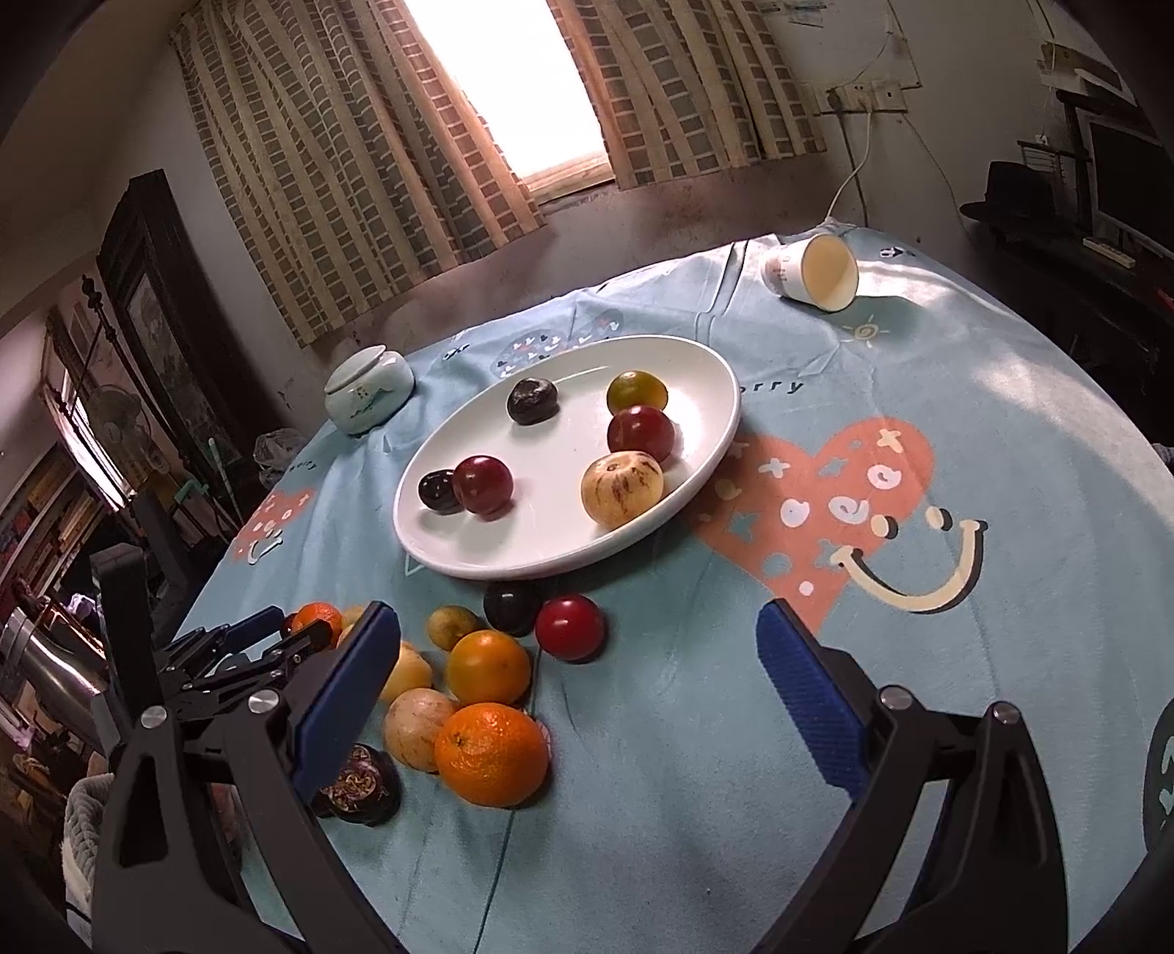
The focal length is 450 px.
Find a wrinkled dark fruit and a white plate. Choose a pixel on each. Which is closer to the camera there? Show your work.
Wrinkled dark fruit: pixel (532, 402), depth: about 37.2 cm
White plate: pixel (548, 534), depth: about 27.0 cm
Compare the depths: 27.0 < 37.2
Answer: white plate
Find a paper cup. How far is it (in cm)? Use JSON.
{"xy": [813, 269], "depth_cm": 32.6}
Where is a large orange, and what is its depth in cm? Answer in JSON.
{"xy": [491, 753], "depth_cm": 14.5}
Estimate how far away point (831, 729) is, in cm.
6.8
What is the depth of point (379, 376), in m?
0.552
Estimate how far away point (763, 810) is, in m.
0.119
